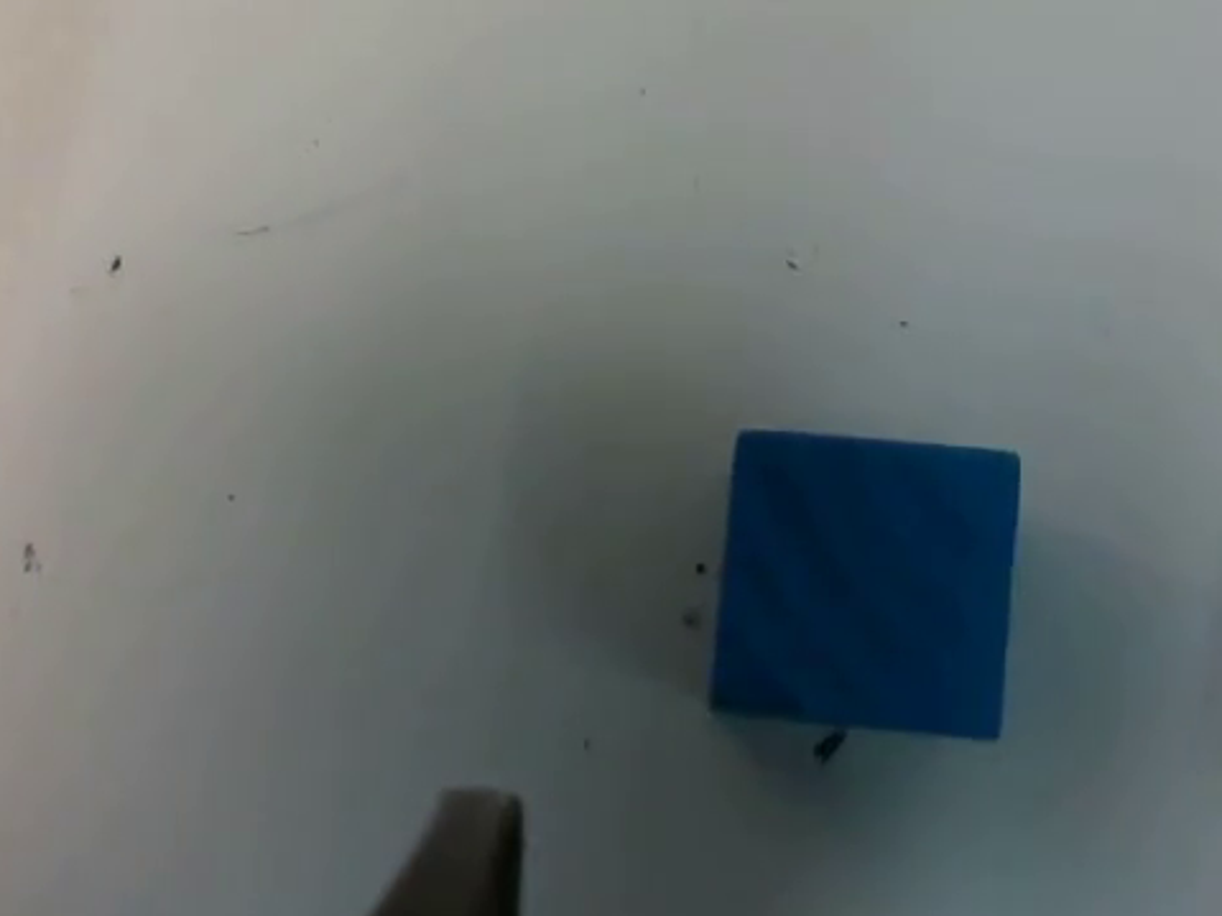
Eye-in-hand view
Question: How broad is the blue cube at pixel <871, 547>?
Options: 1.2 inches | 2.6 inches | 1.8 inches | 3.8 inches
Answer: 1.8 inches

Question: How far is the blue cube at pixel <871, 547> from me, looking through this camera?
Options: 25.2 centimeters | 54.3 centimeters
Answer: 25.2 centimeters

